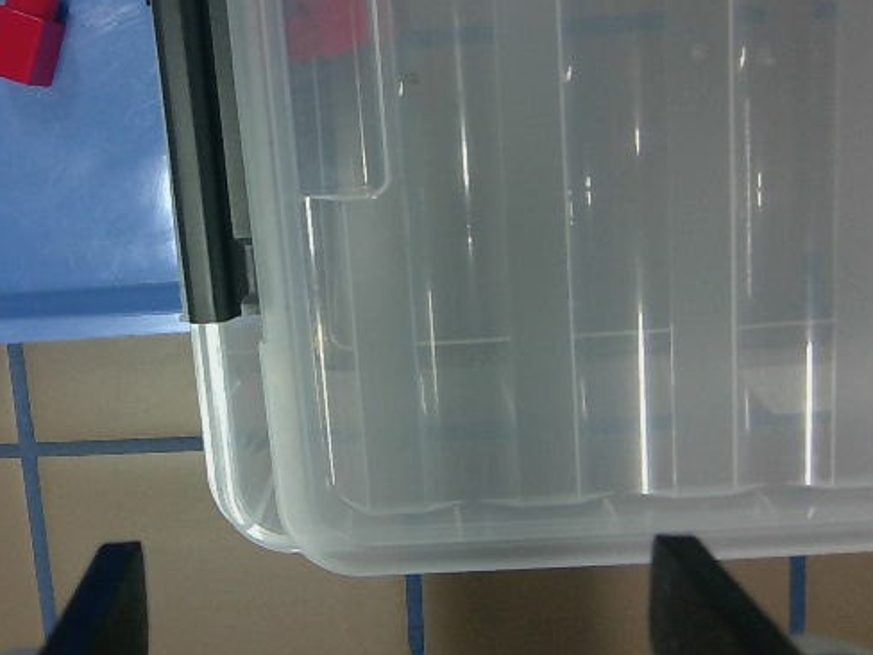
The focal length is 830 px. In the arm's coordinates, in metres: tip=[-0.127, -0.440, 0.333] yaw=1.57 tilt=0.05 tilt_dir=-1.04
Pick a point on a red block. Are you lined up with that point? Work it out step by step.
Red block: at (24, 33)
Spot straight below the gripper: (376, 278)
Error right in the image: about -0.189 m
Error up in the image: about 0.143 m
Image right, in the arm's axes = (cos(yaw), sin(yaw)) = (cos(1.57), sin(1.57)) = (0.001, 1.000)
Image up, in the arm's axes = (-sin(yaw), cos(yaw)) = (-1.000, 0.001)
Move = error right * image right + error up * image up = -0.189 * (0.001, 1.000) + 0.143 * (-1.000, 0.001) = (-0.143, -0.189) m
New position = tip + move = (-0.127, -0.440) + (-0.143, -0.189) = (-0.270, -0.629) m
Length of the move = sqrt((-0.143)^2 + (-0.189)^2) = 0.237 m
Lined up (within 0.02 m)? 0.237 >= 0.02, so no
